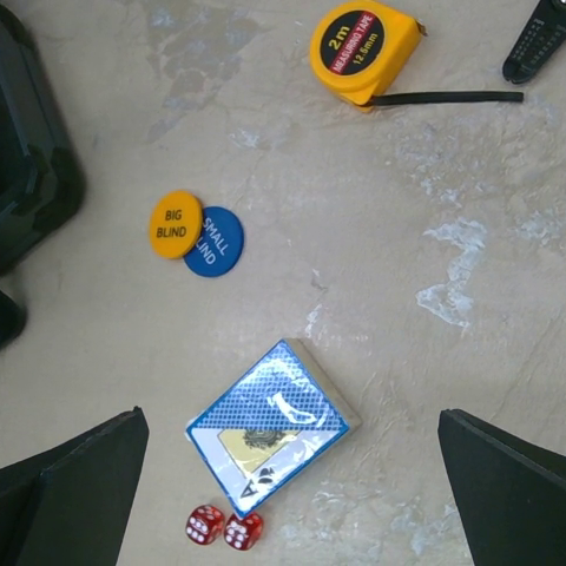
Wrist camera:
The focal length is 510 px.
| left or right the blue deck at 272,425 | left |
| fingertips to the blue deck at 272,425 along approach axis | 0.085 m |
